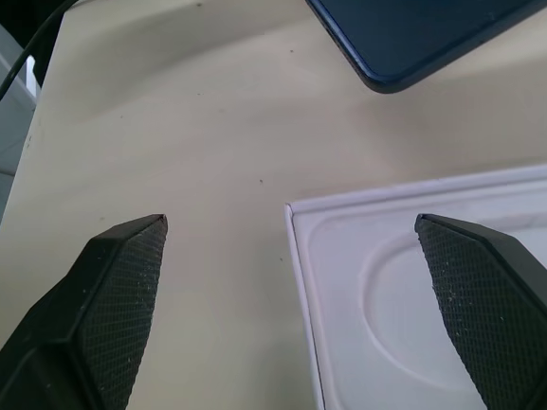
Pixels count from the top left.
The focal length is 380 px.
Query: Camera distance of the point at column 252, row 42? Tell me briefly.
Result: The depth is 0.238 meters.
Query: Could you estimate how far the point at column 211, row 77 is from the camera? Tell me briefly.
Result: 0.227 meters from the camera.
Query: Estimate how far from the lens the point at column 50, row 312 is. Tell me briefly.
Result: Somewhere near 0.058 meters.
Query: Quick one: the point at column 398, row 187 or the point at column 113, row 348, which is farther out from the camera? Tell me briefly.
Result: I think the point at column 398, row 187.
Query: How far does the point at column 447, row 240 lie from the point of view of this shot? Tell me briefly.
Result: That's 0.088 meters.
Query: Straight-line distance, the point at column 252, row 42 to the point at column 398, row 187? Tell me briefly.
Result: Close to 0.144 meters.
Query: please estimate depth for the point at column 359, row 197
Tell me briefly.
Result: Its depth is about 0.153 meters.
